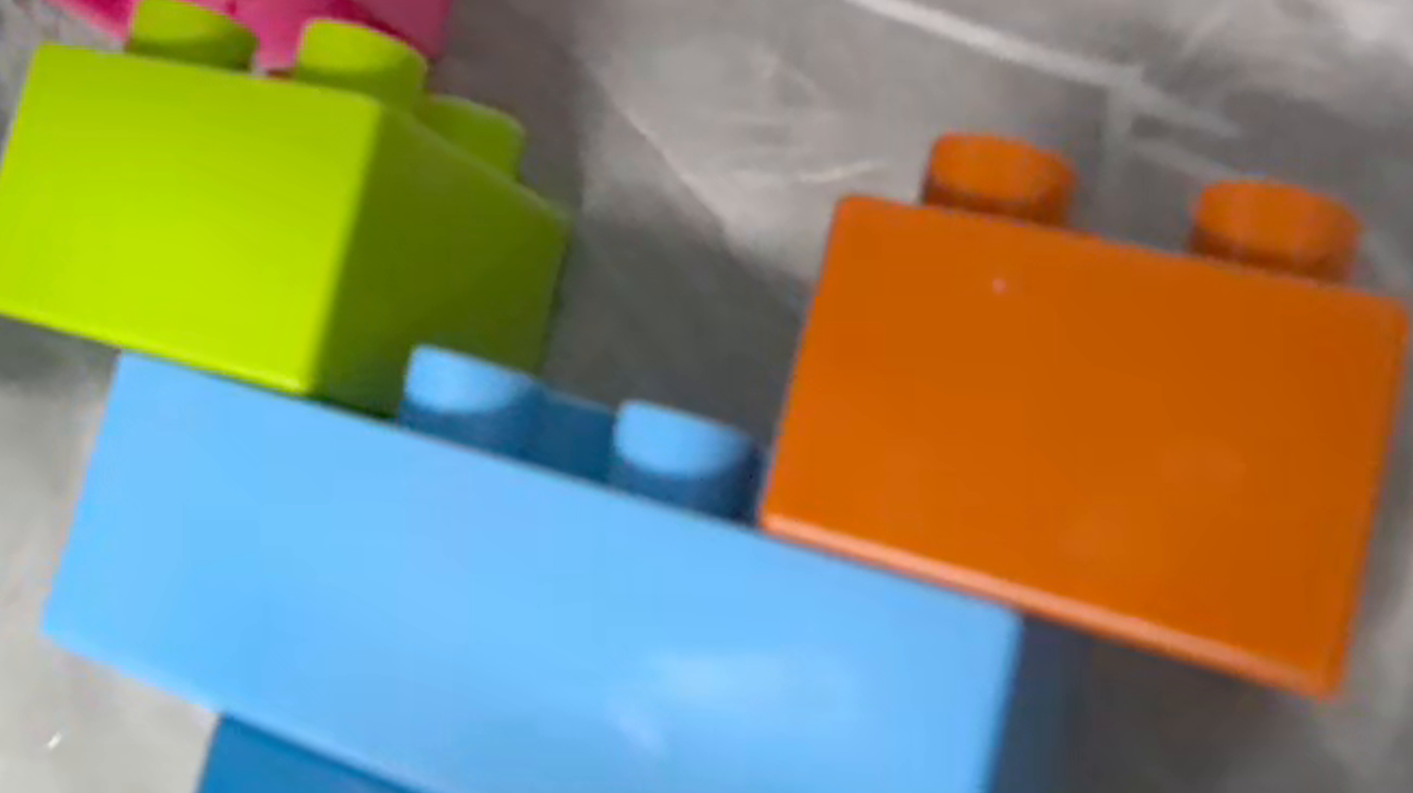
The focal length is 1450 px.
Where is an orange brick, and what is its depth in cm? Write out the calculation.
Pixel: (1076, 425)
Edges: (809, 311), (1383, 462)
Apparent size = √((1383 − 809)² + (462 − 311)²) = 594 px
True size ≈ 2.8 cm
Depth = focal length × true size ÷ apparent size = 1450 × 2.8 ÷ 594 = 6.8 cm
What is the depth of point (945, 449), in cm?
7.4
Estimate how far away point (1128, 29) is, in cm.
11.0
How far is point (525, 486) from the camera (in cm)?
8.1
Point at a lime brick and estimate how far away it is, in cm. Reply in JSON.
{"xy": [295, 226], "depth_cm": 9.0}
